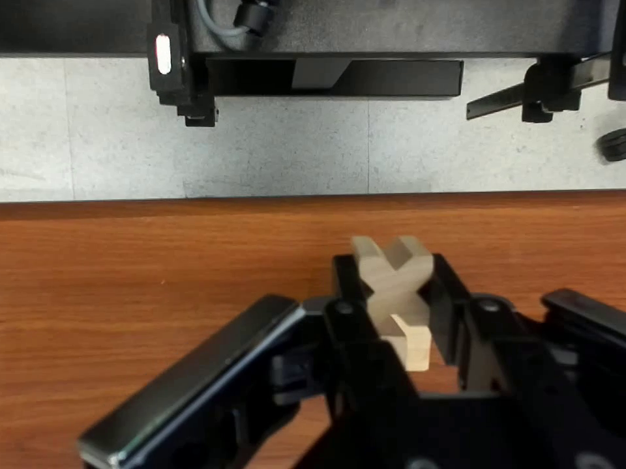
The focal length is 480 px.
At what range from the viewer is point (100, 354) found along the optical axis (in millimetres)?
257

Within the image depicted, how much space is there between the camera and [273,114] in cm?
98.1

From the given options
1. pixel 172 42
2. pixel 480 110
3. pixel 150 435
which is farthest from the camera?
pixel 480 110

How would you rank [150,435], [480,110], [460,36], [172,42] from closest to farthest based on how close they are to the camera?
[150,435], [172,42], [460,36], [480,110]

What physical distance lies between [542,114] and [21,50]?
0.35 metres

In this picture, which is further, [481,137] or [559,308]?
[481,137]

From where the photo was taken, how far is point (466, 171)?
103.8 centimetres

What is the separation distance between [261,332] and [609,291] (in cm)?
23.7

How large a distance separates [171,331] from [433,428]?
204 millimetres

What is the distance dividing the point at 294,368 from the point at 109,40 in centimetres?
25.9

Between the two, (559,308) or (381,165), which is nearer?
(559,308)

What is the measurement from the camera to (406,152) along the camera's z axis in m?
1.02

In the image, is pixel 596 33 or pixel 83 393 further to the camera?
pixel 596 33

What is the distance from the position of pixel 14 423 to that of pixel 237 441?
0.24m

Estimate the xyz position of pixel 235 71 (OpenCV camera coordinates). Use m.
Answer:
(-0.151, -0.320, 0.936)

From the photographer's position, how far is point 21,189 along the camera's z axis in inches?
37.97

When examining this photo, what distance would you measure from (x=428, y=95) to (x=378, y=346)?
94.9cm

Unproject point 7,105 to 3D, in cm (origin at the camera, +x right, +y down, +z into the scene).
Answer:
(-59.9, -25.4, 93.9)

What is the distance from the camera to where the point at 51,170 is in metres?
0.96

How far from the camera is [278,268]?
0.841 ft

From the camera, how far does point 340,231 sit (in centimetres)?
25.6

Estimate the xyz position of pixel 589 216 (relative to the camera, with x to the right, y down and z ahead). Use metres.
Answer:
(0.151, -0.010, 0.262)

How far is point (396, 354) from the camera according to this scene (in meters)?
0.10
